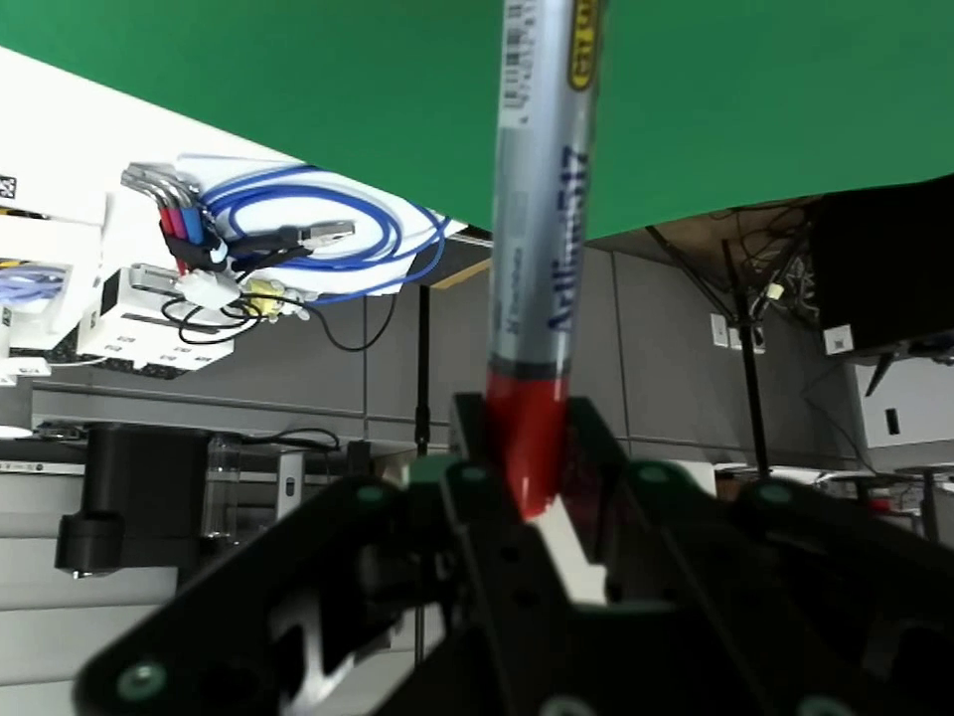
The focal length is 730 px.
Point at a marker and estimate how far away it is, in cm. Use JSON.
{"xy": [552, 38], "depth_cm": 12.3}
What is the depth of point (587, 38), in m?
0.124
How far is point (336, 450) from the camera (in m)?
1.954
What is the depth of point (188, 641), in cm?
8.8
